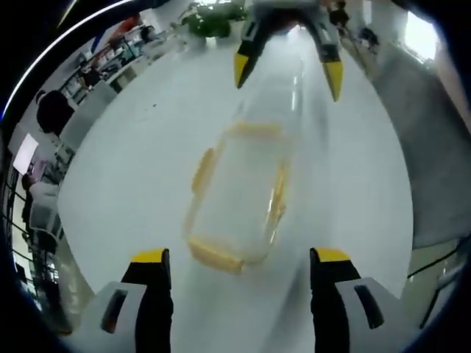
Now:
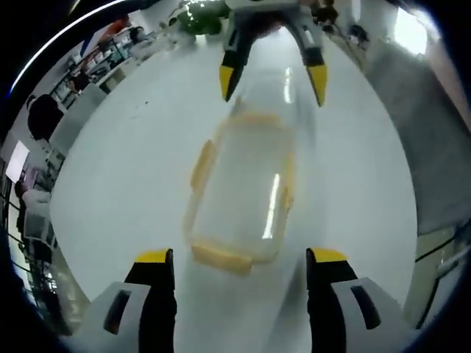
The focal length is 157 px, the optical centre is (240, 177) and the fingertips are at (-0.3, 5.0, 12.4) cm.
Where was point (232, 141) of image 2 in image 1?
[233, 148]
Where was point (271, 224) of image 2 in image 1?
[265, 228]
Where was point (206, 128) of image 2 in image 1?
[210, 134]
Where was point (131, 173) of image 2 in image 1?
[138, 173]
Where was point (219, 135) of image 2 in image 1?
[221, 143]
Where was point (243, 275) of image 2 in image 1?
[237, 274]
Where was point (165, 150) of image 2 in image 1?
[170, 153]
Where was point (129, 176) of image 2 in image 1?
[136, 176]
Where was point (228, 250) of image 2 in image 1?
[222, 251]
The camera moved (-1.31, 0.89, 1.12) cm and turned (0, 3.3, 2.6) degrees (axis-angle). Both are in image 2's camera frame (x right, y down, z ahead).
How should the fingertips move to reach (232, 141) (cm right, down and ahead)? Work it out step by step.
Match in image 1: (233, 148)
Lens distortion: small
Corrected for the turn = (233, 148) rotated by (0, -3.3, -2.6) degrees = (223, 148)
Parallax in x = 223 - 232 = -9 px, too small to triangulate
Depth by eye ~ 21.2 cm
Right of the camera = (x - centre x) * depth / focal length = (232 - 240) * 21.2 / 157 = -1.1 cm
Down from the camera = (y - centre y) * depth / focal length = (141 - 177) * 21.2 / 157 = -4.9 cm
From the fingertips = (right, down, depth) - fingertips = (-1.1, -4.9, 21.2) - (-0.3, 5.0, 12.4) = (-0.8, -9.9, 8.8) cm
If I closed now, would that point be between the fingertips? no
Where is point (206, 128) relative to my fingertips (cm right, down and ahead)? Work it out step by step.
Match in image 1: (210, 134)
Lens distortion: small
Corrected for the turn = (210, 134) rotated by (0, -3.3, -2.6) degrees = (199, 135)
Parallax in x = 199 - 206 = -7 px, too small to triangulate
Depth by eye ~ 23.4 cm
Right of the camera ~ -5.3 cm
Down from the camera ~ -7.7 cm
From the fingertips = (right, down, depth) - fingertips = (-5.3, -7.7, 23.4) - (-0.3, 5.0, 12.4) = (-5.0, -12.7, 11.0) cm
If I closed now, would that point be between the fingertips? no
